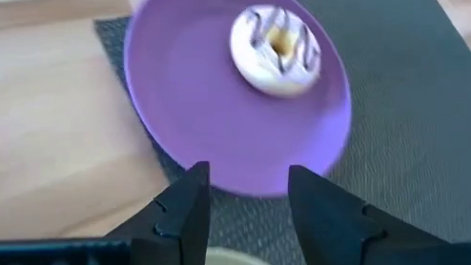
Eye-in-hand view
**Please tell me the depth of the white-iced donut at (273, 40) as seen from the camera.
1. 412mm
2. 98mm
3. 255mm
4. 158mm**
3

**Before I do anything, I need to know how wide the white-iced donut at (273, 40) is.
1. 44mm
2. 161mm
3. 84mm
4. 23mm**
3

